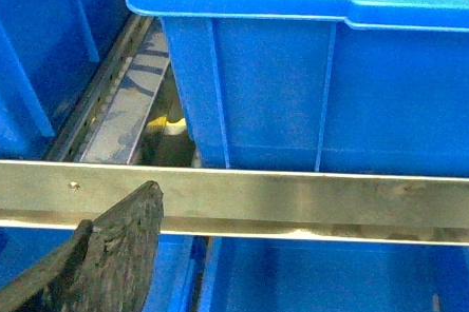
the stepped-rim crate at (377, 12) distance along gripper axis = 0.115 meters
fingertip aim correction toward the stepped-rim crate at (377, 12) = right by 0.031 meters, then up by 0.009 meters
